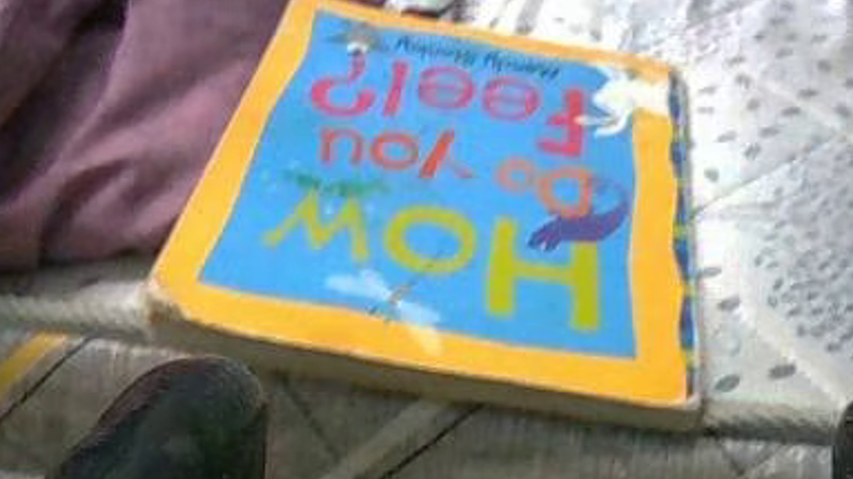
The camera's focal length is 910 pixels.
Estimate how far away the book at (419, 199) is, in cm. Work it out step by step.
True span: about 16.6 cm
Edges: (209, 161), (691, 250)
Span in the image = sqrt((691 - 209)^2 + (250 - 161)^2) = 490 px
Depth = focal length * true span / span in the image = 910 * 16.6 / 490 = 30.8 cm
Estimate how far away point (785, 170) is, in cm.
34.6
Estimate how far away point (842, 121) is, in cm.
36.3
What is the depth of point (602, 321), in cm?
28.4
